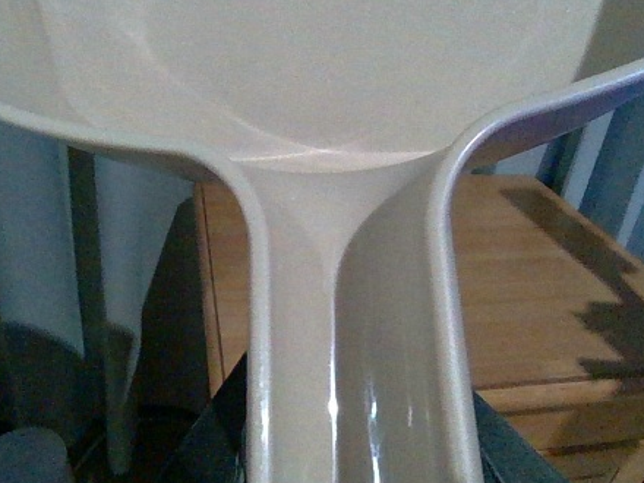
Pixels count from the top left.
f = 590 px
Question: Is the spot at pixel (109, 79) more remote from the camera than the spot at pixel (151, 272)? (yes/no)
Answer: no

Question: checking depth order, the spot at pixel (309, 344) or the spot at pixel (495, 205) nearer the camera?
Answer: Pretty sure it's the spot at pixel (309, 344).

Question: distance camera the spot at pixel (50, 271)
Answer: About 733 mm.

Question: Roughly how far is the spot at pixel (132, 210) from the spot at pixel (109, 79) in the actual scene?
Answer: Around 581 mm, point to point.

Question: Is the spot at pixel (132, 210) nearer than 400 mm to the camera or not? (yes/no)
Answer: no

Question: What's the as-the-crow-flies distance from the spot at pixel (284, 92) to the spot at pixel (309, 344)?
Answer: 102 mm

